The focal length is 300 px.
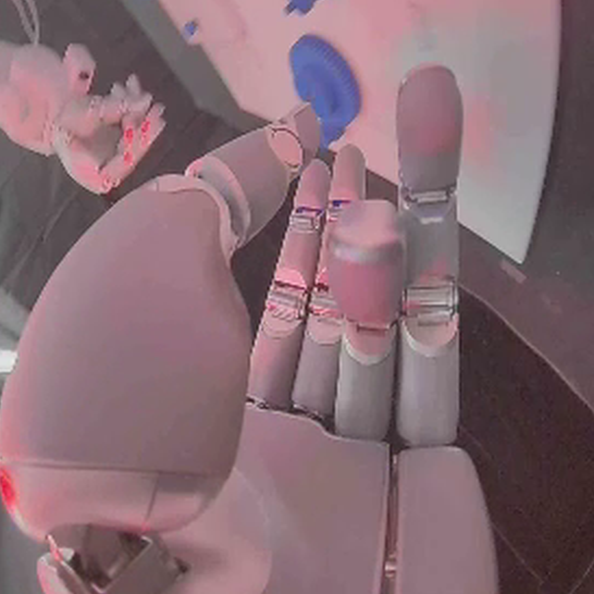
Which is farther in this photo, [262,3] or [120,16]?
[120,16]

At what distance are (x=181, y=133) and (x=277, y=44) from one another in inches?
40.74

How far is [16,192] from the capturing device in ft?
2.75

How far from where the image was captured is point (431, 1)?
0.09 metres

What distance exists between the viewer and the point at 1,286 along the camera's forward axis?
833 mm

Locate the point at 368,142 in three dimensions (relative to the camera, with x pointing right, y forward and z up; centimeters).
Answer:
(5.9, 21.9, 9.4)

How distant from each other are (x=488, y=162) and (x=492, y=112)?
0.03 metres

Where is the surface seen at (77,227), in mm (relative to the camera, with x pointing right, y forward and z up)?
(-929, 1012, 215)

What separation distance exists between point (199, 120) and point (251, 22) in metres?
1.04

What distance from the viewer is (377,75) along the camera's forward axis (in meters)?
0.15

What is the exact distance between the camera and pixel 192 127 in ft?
3.55

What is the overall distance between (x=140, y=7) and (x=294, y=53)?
0.53 metres

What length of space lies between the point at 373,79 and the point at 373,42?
0.03 m

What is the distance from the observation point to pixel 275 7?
0.17 m

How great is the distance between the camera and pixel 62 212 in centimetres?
97.5

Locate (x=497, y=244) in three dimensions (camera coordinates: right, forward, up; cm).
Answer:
(13.2, 17.4, 2.2)

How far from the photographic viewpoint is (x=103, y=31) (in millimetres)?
832

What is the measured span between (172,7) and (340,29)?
254 mm

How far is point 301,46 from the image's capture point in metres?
0.17
